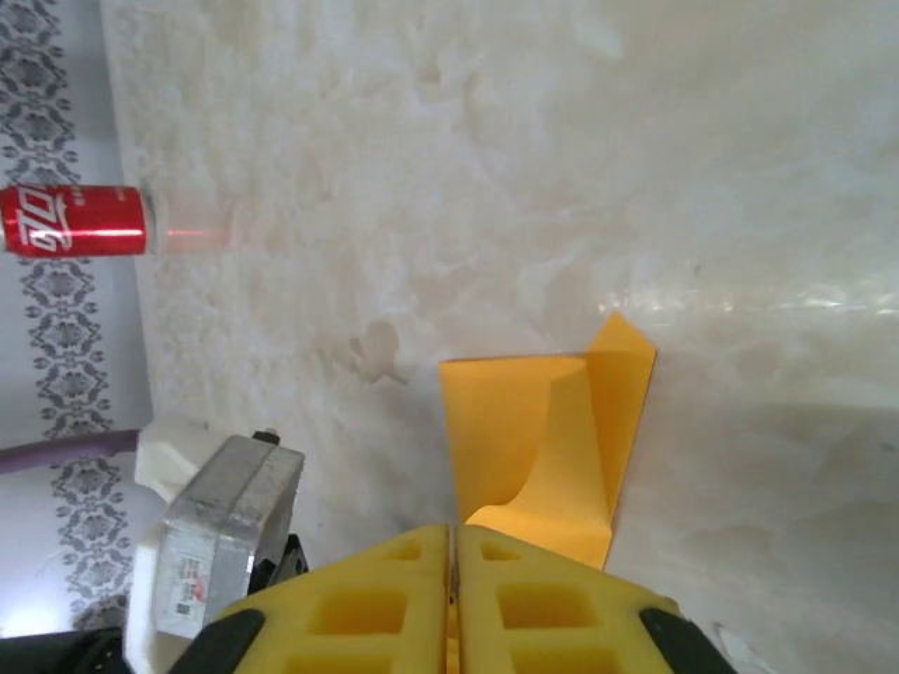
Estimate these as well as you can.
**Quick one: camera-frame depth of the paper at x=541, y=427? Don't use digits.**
one hundred sixty-one millimetres

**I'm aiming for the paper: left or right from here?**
right

